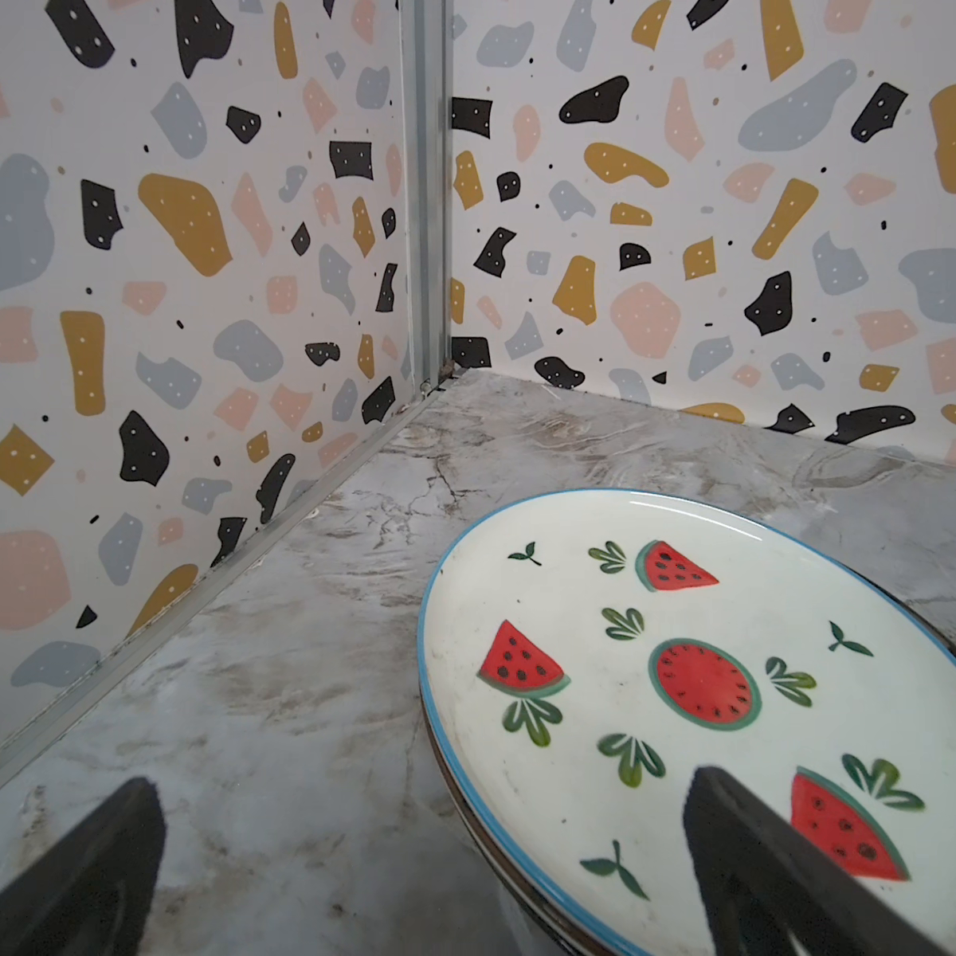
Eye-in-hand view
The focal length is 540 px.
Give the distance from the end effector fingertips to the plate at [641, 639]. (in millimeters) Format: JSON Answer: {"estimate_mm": 152}
